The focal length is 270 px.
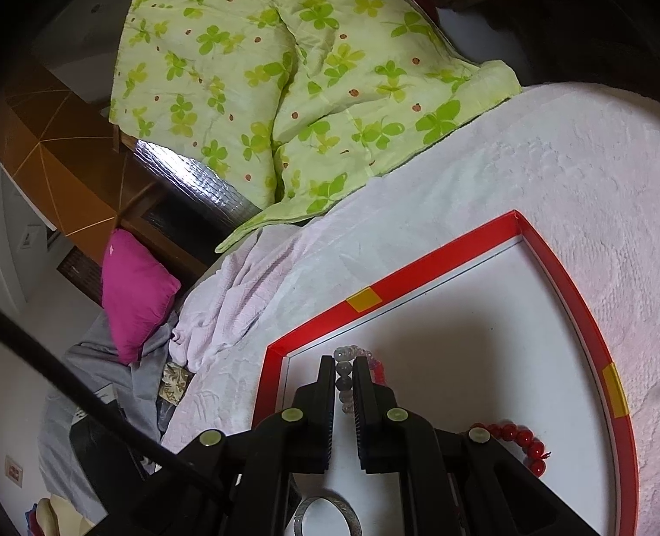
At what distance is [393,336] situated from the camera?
192mm

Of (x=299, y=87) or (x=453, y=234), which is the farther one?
(x=299, y=87)

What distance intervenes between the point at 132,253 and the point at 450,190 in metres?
0.869

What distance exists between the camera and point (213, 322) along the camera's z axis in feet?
1.613

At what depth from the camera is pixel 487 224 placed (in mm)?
155

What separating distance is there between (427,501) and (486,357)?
0.384 feet

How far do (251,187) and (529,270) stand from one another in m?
0.725

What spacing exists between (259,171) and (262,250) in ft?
1.011

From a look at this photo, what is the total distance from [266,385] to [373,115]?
540 mm

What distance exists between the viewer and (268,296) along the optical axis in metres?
0.463

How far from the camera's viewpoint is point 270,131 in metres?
0.625

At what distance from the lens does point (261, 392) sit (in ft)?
0.781

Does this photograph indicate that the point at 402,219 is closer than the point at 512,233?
No

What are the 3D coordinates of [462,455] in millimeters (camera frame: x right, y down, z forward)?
(38, 53, 54)

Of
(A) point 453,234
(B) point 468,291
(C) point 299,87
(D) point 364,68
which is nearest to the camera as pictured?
(B) point 468,291

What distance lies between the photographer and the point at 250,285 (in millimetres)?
452

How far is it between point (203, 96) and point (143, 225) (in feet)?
1.548

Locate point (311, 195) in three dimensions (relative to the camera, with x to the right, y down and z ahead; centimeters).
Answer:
(-3.9, -15.5, 55.1)

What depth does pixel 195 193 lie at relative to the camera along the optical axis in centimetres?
87.8

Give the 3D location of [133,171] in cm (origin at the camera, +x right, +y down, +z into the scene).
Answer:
(-77.3, -40.3, 78.2)

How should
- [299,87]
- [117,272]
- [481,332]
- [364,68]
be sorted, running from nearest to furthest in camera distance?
[481,332] → [364,68] → [299,87] → [117,272]

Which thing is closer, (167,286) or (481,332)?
(481,332)

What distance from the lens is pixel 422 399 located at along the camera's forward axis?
0.144 m
